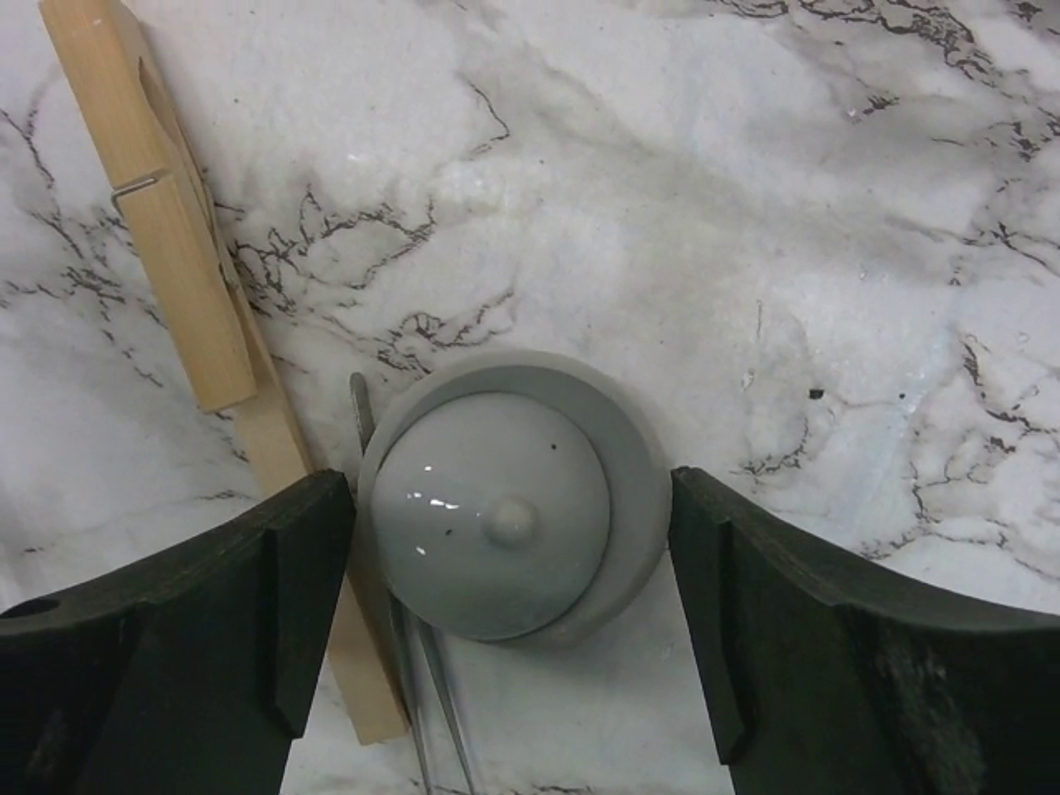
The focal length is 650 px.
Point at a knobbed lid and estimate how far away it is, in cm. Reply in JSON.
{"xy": [505, 519], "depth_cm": 12.5}
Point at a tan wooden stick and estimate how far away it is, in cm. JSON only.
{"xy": [158, 249], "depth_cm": 13.4}
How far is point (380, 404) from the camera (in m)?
0.156
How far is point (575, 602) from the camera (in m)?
0.137
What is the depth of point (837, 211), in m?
0.147
